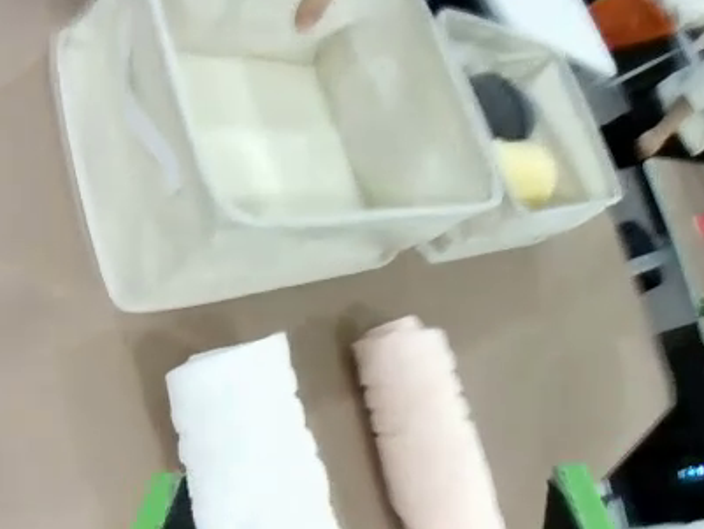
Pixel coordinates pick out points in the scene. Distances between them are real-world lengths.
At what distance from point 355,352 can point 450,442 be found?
0.333ft

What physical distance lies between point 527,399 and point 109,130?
1.625 ft

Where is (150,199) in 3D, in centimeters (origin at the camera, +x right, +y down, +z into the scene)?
(-11.5, -3.8, 35.1)

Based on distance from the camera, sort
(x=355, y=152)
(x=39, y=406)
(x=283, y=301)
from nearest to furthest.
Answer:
(x=39, y=406), (x=283, y=301), (x=355, y=152)

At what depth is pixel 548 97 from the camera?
0.764 metres

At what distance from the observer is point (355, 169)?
1.885 feet

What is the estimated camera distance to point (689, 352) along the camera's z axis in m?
1.733

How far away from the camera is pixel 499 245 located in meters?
0.677

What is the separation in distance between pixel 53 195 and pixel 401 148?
293mm

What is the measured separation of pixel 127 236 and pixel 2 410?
12.7 cm

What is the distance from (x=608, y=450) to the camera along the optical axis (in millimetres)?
756

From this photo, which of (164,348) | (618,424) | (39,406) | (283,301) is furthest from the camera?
(618,424)

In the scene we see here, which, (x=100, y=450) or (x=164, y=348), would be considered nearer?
(x=100, y=450)

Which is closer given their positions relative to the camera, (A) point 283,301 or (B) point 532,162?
(A) point 283,301

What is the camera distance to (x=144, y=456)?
36.0cm

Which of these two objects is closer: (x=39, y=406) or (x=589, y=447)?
(x=39, y=406)

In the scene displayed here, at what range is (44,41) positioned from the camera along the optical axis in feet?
1.325

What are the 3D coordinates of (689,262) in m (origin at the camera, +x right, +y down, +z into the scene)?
(0.952, -0.017, 1.632)

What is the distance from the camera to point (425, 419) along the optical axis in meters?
0.457

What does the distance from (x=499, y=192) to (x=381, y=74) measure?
0.152 m

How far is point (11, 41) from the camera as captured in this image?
0.385 m

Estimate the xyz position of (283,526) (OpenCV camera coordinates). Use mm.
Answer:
(-38, 144, 330)

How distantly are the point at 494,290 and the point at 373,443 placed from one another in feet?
0.858
